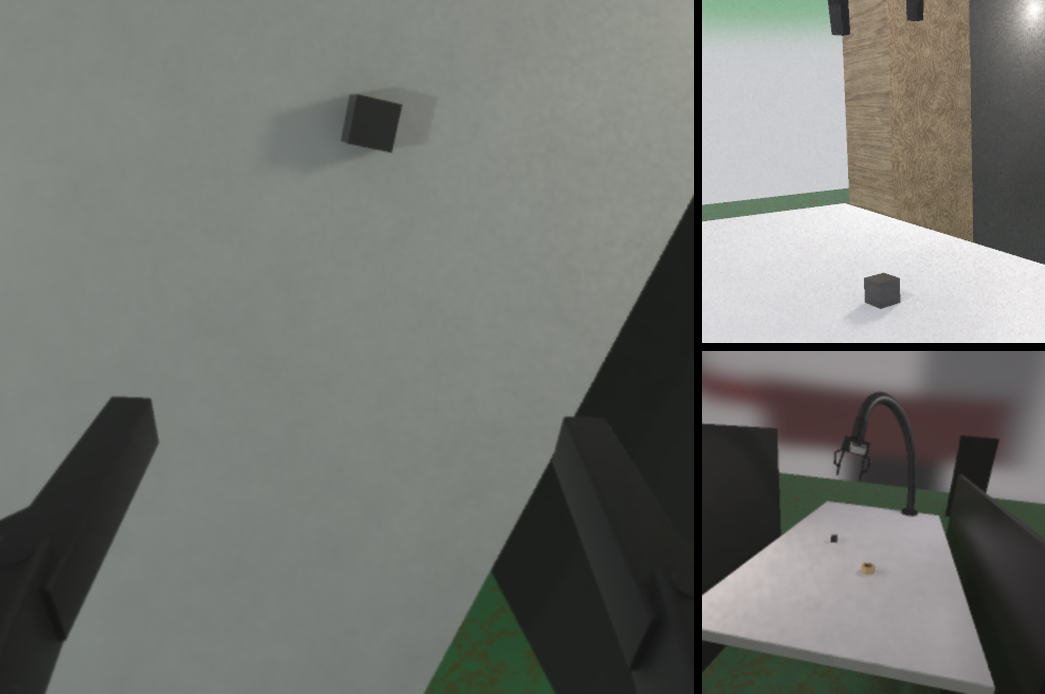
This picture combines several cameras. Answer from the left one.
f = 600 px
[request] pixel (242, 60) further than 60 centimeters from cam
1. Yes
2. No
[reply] 2.
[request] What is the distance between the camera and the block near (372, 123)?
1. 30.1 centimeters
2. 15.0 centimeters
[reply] 1.
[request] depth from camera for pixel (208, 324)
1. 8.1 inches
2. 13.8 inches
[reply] 2.
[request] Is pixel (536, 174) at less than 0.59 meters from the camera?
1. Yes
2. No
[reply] 1.
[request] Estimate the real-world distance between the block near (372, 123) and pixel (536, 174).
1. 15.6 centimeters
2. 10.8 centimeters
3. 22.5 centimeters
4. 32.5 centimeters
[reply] 2.
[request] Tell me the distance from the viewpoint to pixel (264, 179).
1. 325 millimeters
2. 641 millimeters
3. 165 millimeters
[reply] 1.
